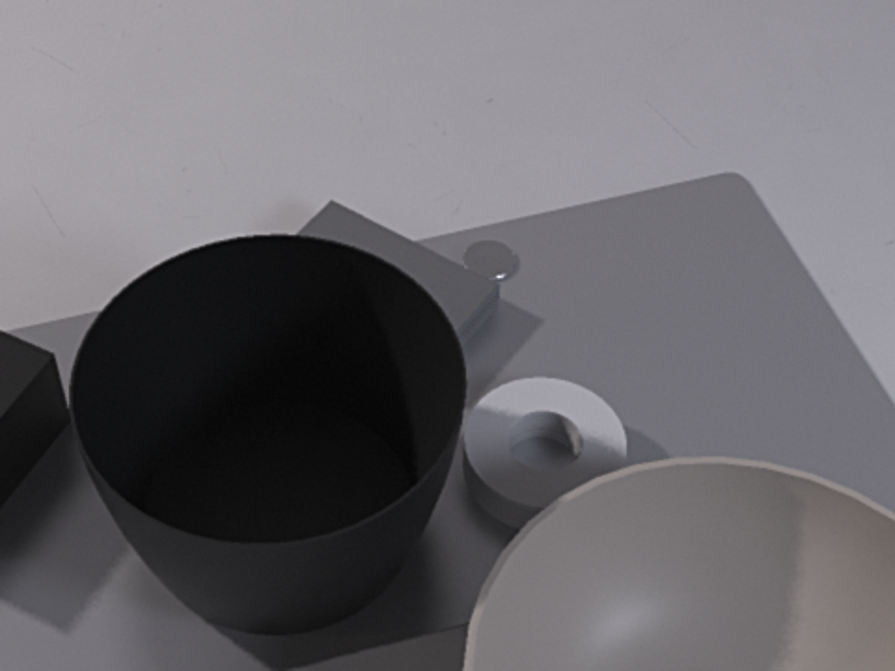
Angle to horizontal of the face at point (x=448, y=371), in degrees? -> ~84°.
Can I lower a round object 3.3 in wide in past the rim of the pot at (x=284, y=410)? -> Yes.
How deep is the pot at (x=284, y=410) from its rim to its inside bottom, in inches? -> ~3.6 in.
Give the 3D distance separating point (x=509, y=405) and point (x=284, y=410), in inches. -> ~4.0 in.
